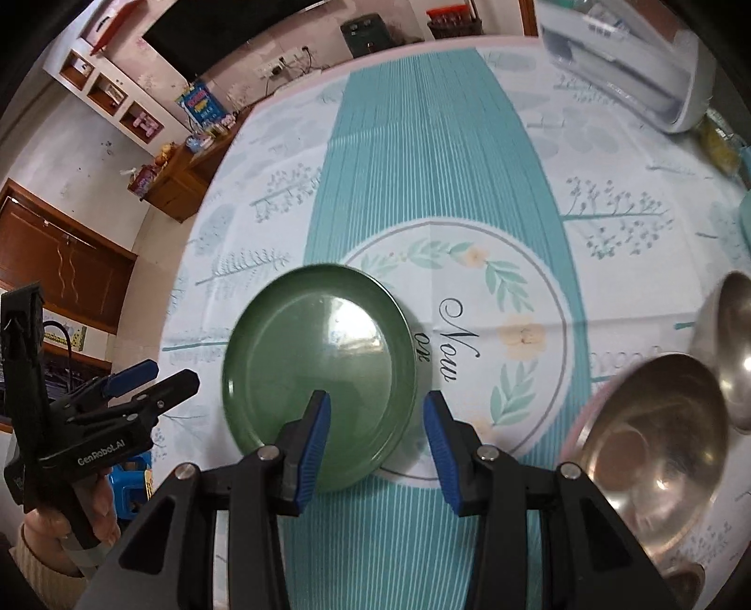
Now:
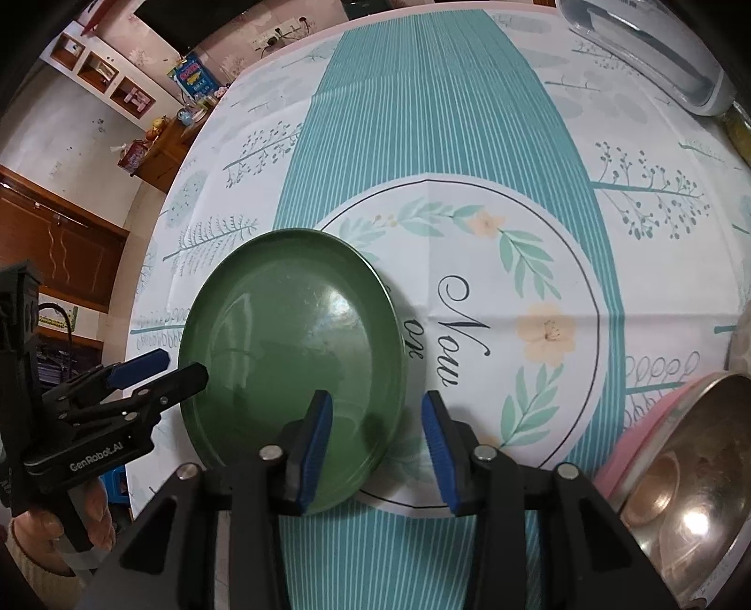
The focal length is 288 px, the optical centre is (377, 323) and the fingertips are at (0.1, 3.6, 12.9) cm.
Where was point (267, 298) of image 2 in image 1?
[302, 320]
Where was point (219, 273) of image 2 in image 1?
[261, 300]
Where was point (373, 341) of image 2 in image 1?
[392, 349]
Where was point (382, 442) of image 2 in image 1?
[398, 429]
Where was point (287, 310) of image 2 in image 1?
[322, 328]
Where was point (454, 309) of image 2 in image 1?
[451, 323]
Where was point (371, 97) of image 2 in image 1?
[379, 144]
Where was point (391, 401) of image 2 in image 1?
[406, 395]
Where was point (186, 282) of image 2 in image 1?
[222, 305]
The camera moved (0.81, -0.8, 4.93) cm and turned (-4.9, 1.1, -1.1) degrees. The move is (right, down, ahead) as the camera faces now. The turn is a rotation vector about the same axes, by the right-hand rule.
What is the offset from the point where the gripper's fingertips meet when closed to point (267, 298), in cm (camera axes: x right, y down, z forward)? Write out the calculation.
Same point in image 1: (302, 320)
Lens distortion: too large to triangulate
Depth ≈ 17.2 cm
Right of the camera ≈ -6.9 cm
Down from the camera ≈ -1.6 cm
From the fingertips = (right, down, depth) - fingertips = (-6.9, -1.6, 17.2) - (0.1, 3.6, 12.9) = (-7.0, -5.2, 4.3) cm
Between the fingers? no
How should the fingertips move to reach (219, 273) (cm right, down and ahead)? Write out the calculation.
Same point in image 1: (261, 300)
Lens distortion: too large to triangulate
Depth ≈ 18.1 cm
Right of the camera ≈ -11.2 cm
Down from the camera ≈ -3.5 cm
From the fingertips = (right, down, depth) - fingertips = (-11.2, -3.5, 18.1) - (0.1, 3.6, 12.9) = (-11.3, -7.1, 5.2) cm
Between the fingers? no
